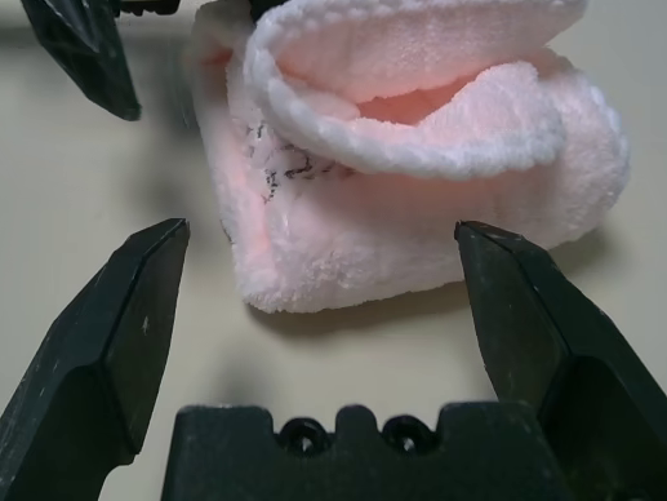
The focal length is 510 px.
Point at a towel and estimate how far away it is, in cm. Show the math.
Pixel: (398, 106)
Opposite edges: (210, 168), (595, 86)
Size in pixels = √((595 - 210)² + (168 - 86)²) = 394 px
True size ≈ 13.7 cm
Depth = focal length × true size / size in pixels = 510 × 13.7 / 394 = 17.7 cm
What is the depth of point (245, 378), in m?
0.149
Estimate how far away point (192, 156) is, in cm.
22.2
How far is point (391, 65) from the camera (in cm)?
15.2
